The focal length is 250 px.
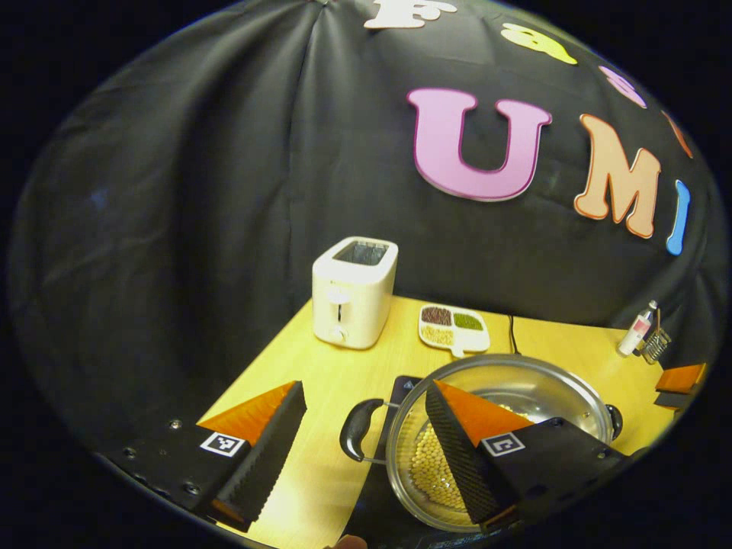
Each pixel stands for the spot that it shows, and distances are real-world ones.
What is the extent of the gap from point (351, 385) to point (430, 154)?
0.509 m

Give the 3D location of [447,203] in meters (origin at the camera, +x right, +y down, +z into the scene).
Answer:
(0.174, -0.171, 0.478)

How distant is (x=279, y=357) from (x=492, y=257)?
0.494m

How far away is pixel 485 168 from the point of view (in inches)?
16.49

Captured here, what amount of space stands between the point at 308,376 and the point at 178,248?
36.9 centimetres

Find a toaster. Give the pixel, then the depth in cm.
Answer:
(354, 291), 35.2 cm

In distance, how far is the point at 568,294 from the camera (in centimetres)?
47.4

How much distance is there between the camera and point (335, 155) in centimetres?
49.1

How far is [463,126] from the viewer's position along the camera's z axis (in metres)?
0.392

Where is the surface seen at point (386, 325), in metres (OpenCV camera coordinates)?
(0.041, 0.117, 0.482)

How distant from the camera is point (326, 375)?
0.340m

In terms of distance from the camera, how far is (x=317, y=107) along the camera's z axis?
447mm

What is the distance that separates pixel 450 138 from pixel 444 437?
0.539 m

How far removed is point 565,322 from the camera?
0.511m

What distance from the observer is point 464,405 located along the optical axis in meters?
0.098

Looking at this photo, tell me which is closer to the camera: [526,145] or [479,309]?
[526,145]

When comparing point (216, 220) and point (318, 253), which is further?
point (318, 253)

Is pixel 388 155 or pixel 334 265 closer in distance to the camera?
pixel 334 265

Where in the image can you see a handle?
[357, 431]

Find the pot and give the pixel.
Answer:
(432, 468)
